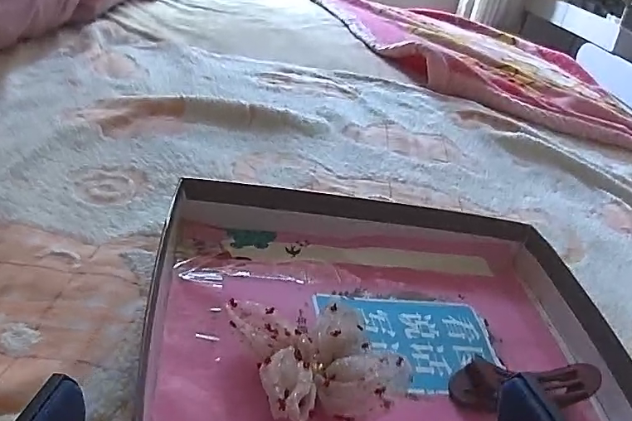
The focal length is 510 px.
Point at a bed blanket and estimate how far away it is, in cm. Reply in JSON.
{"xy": [590, 115], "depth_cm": 91.4}
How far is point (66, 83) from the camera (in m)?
0.558
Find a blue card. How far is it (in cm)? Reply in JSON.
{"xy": [438, 336], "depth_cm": 32.3}
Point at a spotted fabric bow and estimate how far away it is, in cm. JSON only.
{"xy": [328, 365], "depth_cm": 25.4}
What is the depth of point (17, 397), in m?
0.222
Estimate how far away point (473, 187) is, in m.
0.539
